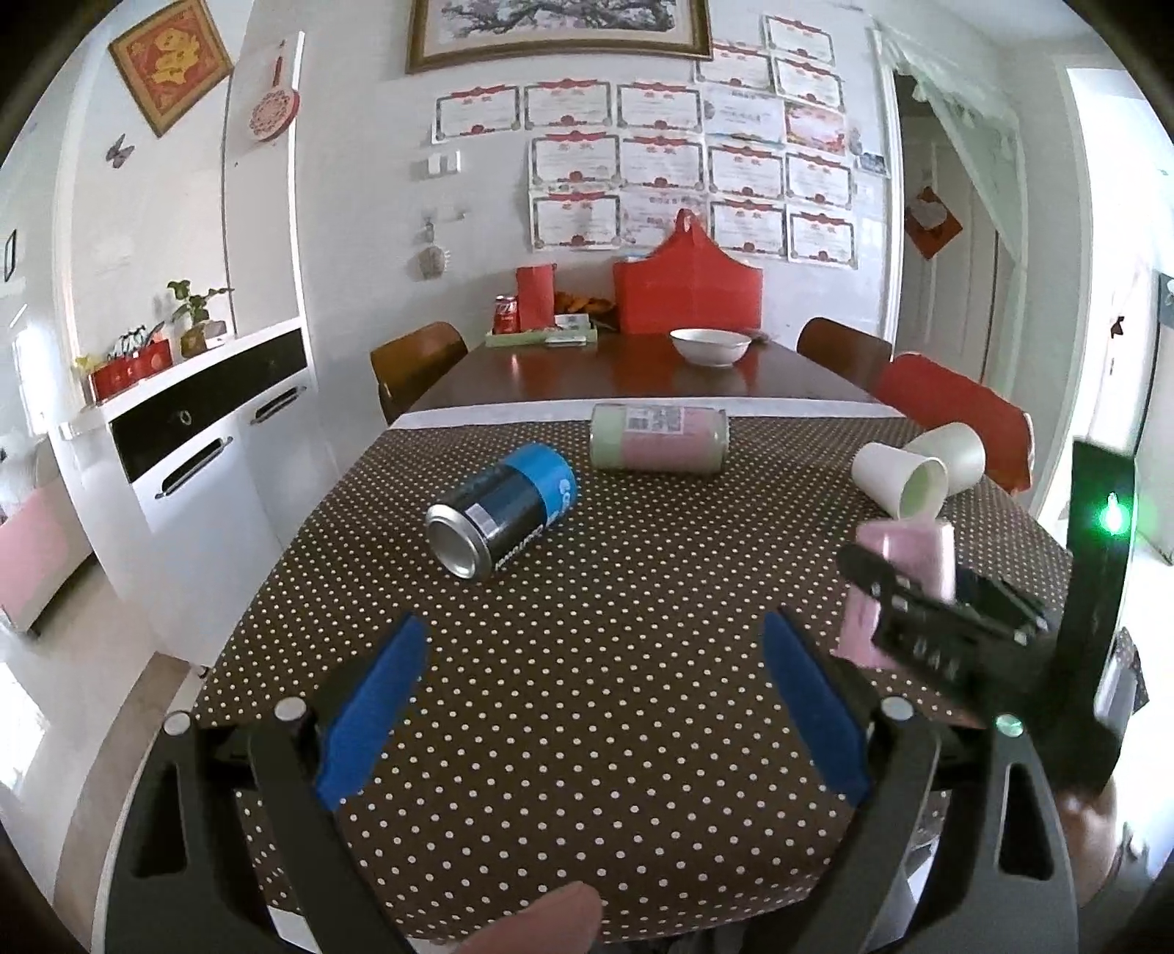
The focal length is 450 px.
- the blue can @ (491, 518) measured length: 13 cm
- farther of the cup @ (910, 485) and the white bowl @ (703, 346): The white bowl
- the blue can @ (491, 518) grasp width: 6 cm
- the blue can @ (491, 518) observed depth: 31 cm
